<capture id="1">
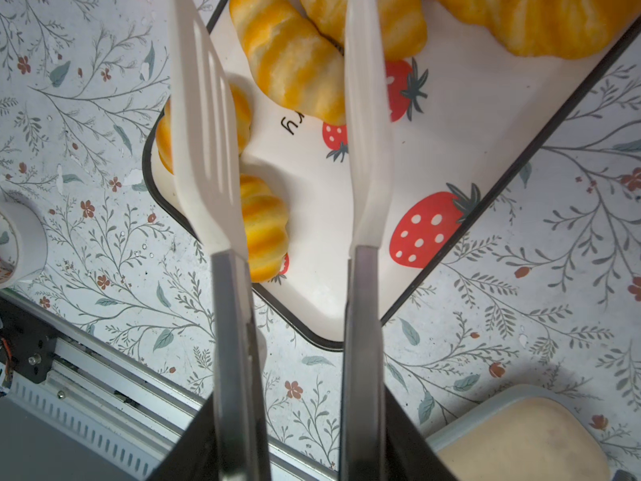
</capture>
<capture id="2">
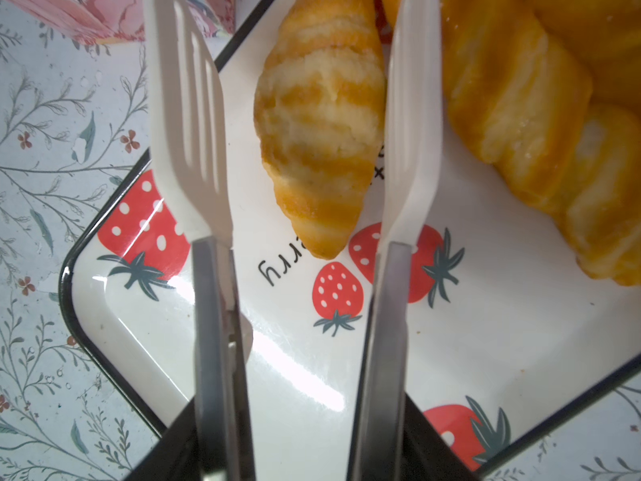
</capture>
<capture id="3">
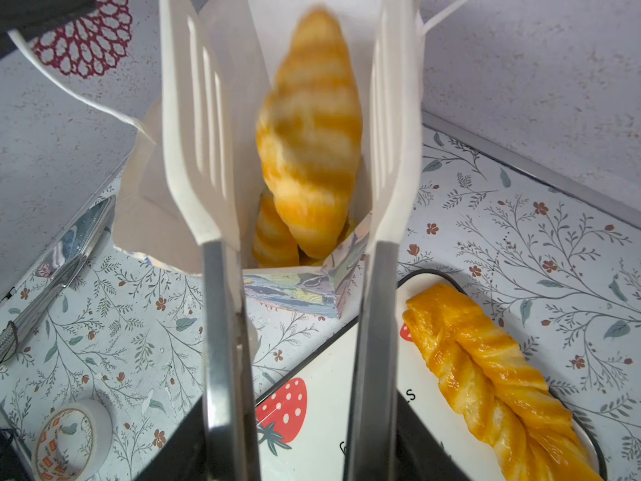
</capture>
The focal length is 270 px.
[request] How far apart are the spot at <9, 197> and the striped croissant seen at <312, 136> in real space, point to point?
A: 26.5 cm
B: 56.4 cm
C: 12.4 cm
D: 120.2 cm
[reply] B
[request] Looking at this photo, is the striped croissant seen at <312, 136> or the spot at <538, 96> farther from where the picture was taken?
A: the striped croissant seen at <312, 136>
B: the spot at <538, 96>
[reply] B
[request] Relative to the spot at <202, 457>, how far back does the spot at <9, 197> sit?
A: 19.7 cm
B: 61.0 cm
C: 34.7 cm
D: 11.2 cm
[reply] C
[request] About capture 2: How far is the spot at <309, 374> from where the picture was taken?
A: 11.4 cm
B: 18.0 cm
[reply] B
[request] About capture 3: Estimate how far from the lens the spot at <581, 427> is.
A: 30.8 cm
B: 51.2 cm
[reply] A
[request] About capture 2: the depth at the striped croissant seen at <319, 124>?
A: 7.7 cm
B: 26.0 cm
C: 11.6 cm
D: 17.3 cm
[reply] C
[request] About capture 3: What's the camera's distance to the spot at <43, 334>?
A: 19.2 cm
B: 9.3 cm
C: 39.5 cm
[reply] C
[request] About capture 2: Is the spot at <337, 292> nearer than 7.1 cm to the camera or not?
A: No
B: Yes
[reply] A
